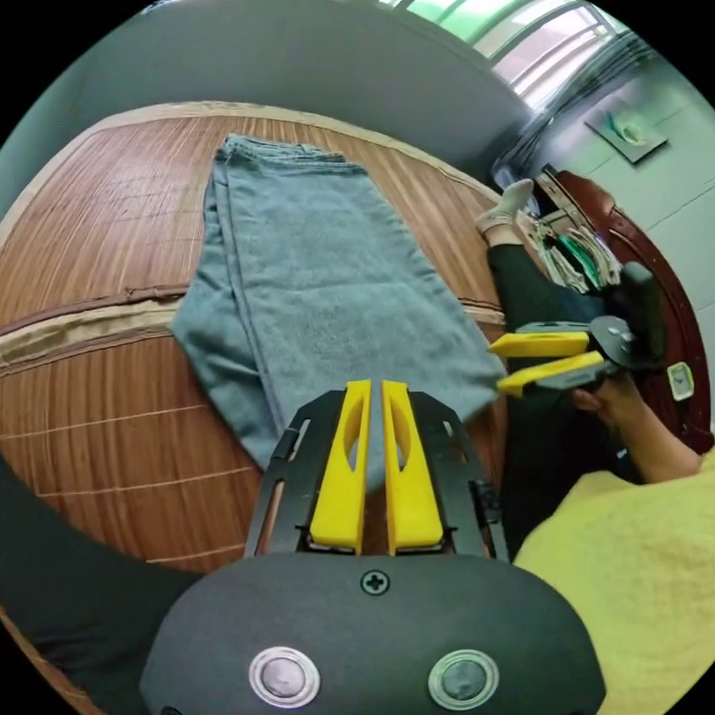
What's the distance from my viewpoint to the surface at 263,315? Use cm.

24.0 cm

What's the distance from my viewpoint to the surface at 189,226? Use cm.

27.0 cm

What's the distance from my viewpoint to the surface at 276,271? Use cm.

27.0 cm

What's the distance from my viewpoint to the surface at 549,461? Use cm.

28.2 cm

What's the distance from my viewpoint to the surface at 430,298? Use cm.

35.6 cm

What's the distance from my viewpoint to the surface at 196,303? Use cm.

20.7 cm

